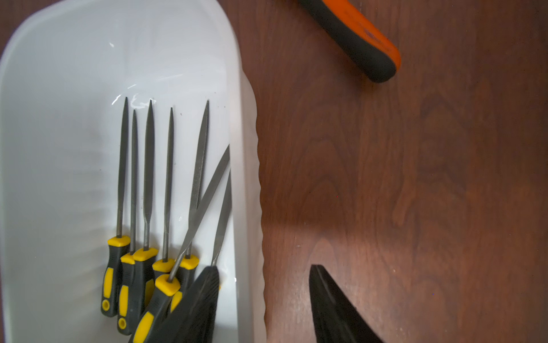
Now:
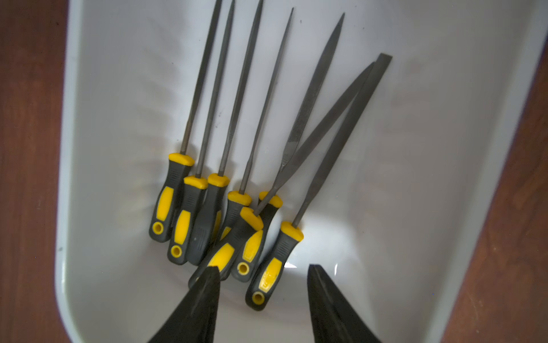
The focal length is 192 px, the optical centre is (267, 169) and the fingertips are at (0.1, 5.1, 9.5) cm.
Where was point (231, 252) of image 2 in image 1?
[151, 321]
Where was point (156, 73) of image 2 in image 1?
[85, 181]
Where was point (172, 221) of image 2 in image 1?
[116, 297]
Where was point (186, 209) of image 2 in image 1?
[125, 284]
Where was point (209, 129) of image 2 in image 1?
[135, 211]
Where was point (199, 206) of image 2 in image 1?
[133, 280]
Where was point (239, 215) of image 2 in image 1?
[155, 286]
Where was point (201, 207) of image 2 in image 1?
[133, 281]
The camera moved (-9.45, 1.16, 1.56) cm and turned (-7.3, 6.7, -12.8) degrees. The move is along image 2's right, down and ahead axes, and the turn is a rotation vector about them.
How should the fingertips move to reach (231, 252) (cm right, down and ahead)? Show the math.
Same point in image 1: (151, 321)
Lens distortion: small
Without the rotation = (151, 321) rotated by (7.3, -6.7, 12.8) degrees = (100, 265)
Shift in x = 100 - 231 = -131 px
Pixels from centre = 100 - 267 = -167 px
Depth = (focal length * move right - pixels from centre * move ahead) / shift = (192 * (-9.45) - (-167) * 1.56) / (-131) = (-1814.4 - (-260.52)) / (-131) = -1553.88 / (-131) = 11.9 cm
Right of the camera ~ -2.2 cm
Down from the camera ~ 4.7 cm
Offset = (right, down, depth) - fingertips = (-2.2, 4.7, 11.9) - (0.1, 5.1, 9.5) = (-2.3, -0.4, 2.4) cm
Between the fingers? no
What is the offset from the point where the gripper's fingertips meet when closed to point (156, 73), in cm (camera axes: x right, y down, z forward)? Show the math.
Same point in image 1: (85, 181)
Lens distortion: small
Without the rotation = (85, 181) rotated by (7.3, -6.7, 12.8) degrees = (39, 107)
Shift in x = 39 - 156 = -117 px
Pixels from centre = 39 - 267 = -228 px
Depth = (focal length * move right - pixels from centre * move ahead) / shift = (192 * (-9.45) - (-228) * 1.56) / (-117) = (-1814.4 - (-355.68)) / (-117) = -1458.72 / (-117) = 12.5 cm
Right of the camera ~ -7.3 cm
Down from the camera ~ -5.8 cm
Offset = (right, down, depth) - fingertips = (-7.3, -5.8, 12.5) - (0.1, 5.1, 9.5) = (-7.4, -10.9, 3.0) cm
Between the fingers? no
